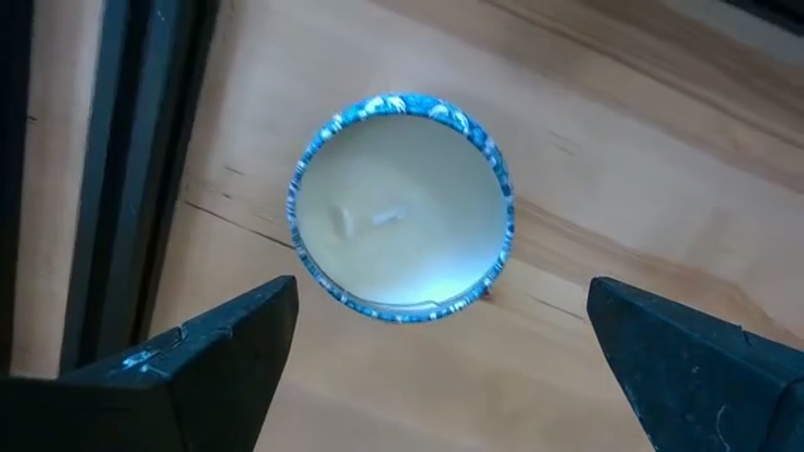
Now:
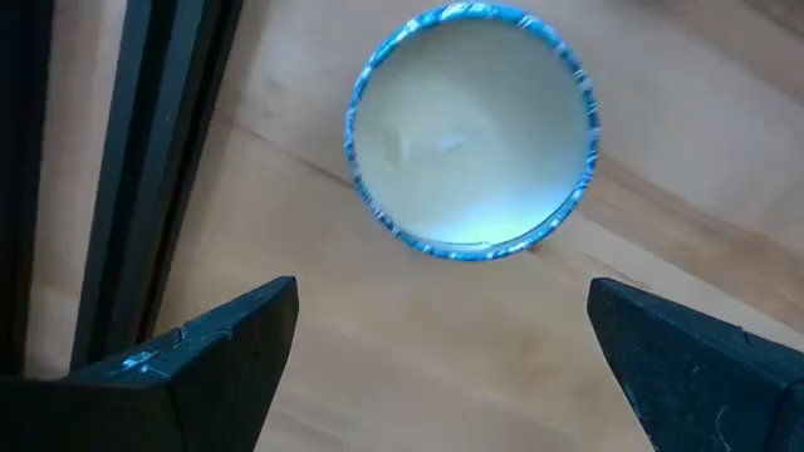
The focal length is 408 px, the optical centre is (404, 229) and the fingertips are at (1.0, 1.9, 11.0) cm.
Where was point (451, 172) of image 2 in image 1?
[391, 242]
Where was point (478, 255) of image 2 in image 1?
[422, 316]
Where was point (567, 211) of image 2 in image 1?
[496, 271]
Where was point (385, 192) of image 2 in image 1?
[333, 264]
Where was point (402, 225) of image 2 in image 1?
[351, 292]
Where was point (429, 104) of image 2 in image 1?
[364, 185]
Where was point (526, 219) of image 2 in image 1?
[463, 278]
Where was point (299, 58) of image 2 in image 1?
[252, 146]
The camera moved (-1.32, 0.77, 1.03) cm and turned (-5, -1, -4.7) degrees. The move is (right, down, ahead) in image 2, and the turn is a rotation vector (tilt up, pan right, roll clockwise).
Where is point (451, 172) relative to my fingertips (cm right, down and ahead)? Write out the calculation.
Same point in image 1: (391, 242)
Lens distortion: small
Without the rotation = (391, 242) rotated by (5, 1, 4.7) degrees = (399, 206)
Shift in x = 399 - 451 = -52 px
Pixels from centre = 399 - 404 = -5 px
Depth = (focal length * move right - pixels from centre * move ahead) / shift = (408 * (-1.32) - (-5) * 1.03) / (-52) = (-538.56 - (-5.15)) / (-52) = -533.41 / (-52) = 10.3 cm
Right of the camera = (x - centre x) * depth / focal length = (451 - 404) * 10.3 / 408 = 1.2 cm
Down from the camera = (y - centre y) * depth / focal length = (172 - 229) * 10.3 / 408 = -1.4 cm
From the fingertips = (right, down, depth) - fingertips = (1.2, -1.4, 10.3) - (1.0, 1.9, 11.0) = (0.2, -3.3, -0.7) cm
Would closing now pinch that exact spot? no
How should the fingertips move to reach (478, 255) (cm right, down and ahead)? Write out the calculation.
Same point in image 1: (422, 316)
Lens distortion: small
Without the rotation = (422, 316) rotated by (5, 1, 4.7) degrees = (423, 281)
Shift in x = 423 - 478 = -55 px
Pixels from centre = 423 - 404 = 19 px
Depth = (focal length * move right - pixels from centre * move ahead) / shift = (408 * (-1.32) - 19 * 1.03) / (-55) = (-538.56 - 19.57) / (-55) = -558.13 / (-55) = 10.1 cm
Right of the camera = (x - centre x) * depth / focal length = (478 - 404) * 10.1 / 408 = 1.8 cm
Down from the camera = (y - centre y) * depth / focal length = (255 - 229) * 10.1 / 408 = 0.6 cm
From the fingertips = (right, down, depth) - fingertips = (1.8, 0.6, 10.1) - (1.0, 1.9, 11.0) = (0.8, -1.3, -0.9) cm
Would closing now pinch that exact spot? maybe
